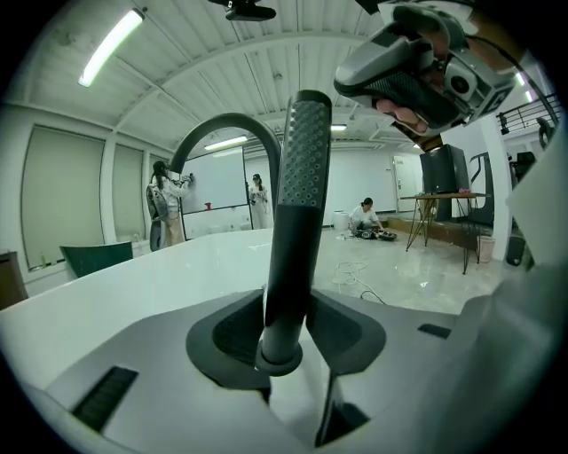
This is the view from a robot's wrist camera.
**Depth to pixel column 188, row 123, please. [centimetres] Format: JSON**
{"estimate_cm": 245.6}

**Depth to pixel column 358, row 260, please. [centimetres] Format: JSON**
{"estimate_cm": 184.8}

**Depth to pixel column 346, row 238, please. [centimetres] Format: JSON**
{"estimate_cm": 305.1}

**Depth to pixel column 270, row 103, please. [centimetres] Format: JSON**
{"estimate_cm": 249.8}

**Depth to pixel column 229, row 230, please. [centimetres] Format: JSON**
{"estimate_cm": 480.4}

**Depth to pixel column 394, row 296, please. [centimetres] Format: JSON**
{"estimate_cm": 95.5}

